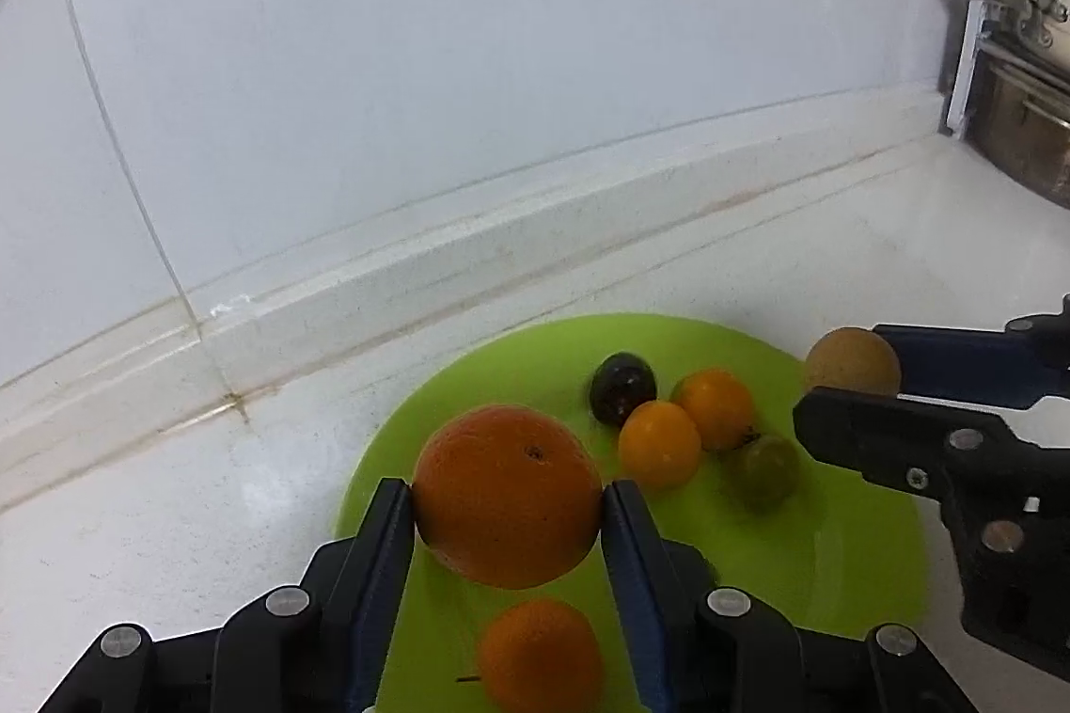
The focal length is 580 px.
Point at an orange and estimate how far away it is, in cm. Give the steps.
Location: (505, 483)
Opposite edges: (413, 494), (600, 500)
Size in the image = sqrt((600 - 413)^2 + (500 - 494)^2) = 187 px
Physical size ≈ 3.6 cm
Depth = focal length * physical size / size in the image = 580 * 3.6 / 187 = 11.2 cm
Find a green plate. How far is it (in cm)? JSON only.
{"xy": [840, 560], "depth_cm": 17.5}
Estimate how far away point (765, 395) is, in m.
0.229
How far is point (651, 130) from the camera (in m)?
0.322
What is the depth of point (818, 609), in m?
0.166
